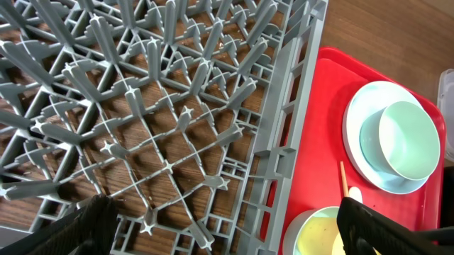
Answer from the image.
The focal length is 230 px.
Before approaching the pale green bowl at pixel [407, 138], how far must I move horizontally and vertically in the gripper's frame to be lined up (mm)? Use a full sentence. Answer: To line the gripper up with the pale green bowl at pixel [407, 138] in its own frame, it should move 307 mm right and 114 mm down.
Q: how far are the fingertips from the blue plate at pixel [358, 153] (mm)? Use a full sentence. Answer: The gap from the gripper tips to the blue plate at pixel [358, 153] is around 338 mm.
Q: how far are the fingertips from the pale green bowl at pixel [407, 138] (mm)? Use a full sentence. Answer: The gap from the gripper tips to the pale green bowl at pixel [407, 138] is around 425 mm.
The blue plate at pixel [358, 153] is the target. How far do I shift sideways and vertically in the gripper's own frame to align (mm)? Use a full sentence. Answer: The alignment correction needed for the blue plate at pixel [358, 153] in the end effector's frame is 207 mm right and 122 mm down.
